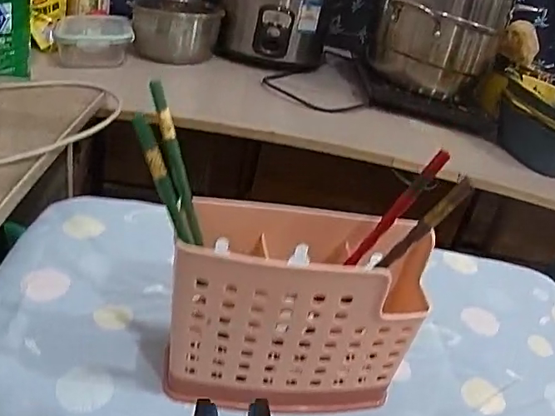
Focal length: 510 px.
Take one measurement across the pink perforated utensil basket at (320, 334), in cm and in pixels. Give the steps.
Real span ≈ 15.7 cm
Edges: (289, 411), (308, 208)
Span in pixels = √((308 − 289)² + (411 − 208)²) = 204 px
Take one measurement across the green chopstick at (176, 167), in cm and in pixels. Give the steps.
Real span ≈ 11.0 cm
Edges: (152, 79), (198, 245)
Span in pixels = √((198 − 152)² + (245 − 79)²) = 172 px
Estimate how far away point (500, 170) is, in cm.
80.7
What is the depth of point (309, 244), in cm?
37.2
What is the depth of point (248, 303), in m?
0.326
